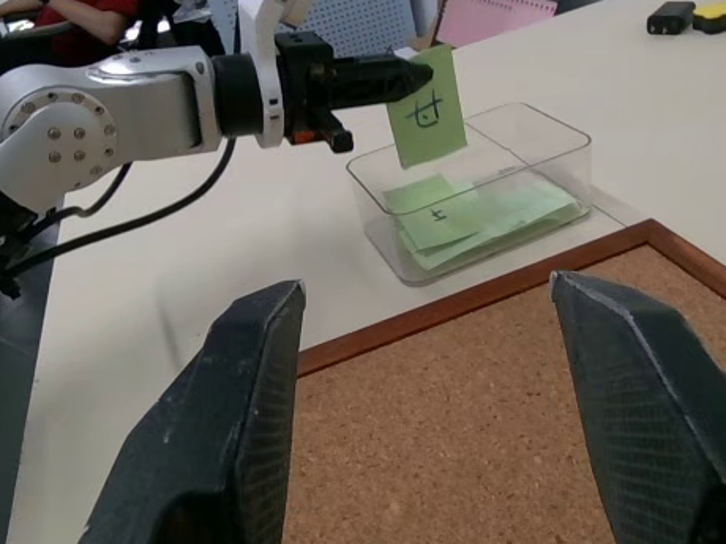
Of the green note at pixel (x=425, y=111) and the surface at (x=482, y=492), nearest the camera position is the surface at (x=482, y=492).
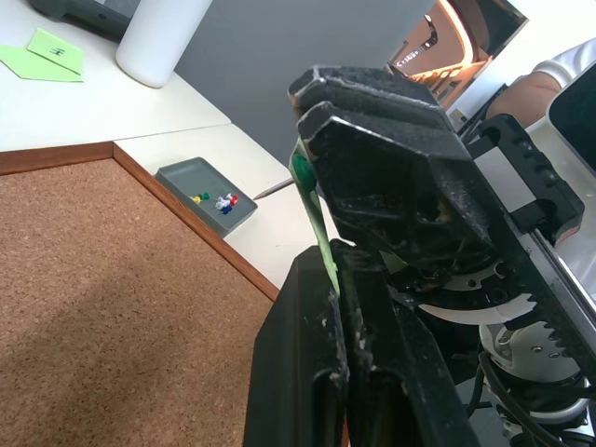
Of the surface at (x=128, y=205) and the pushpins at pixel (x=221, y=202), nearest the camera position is the surface at (x=128, y=205).
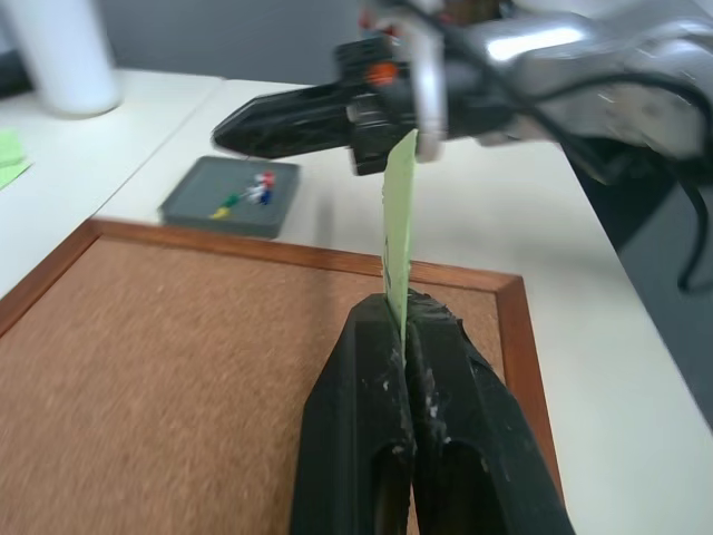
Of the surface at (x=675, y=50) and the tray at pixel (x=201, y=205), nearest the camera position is the surface at (x=675, y=50).
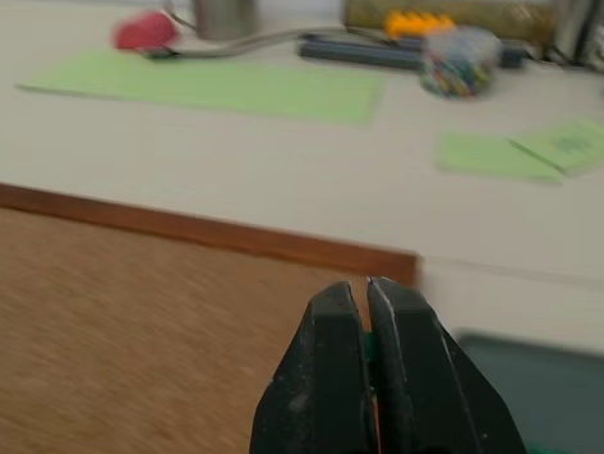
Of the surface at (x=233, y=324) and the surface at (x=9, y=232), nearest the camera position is the surface at (x=233, y=324).
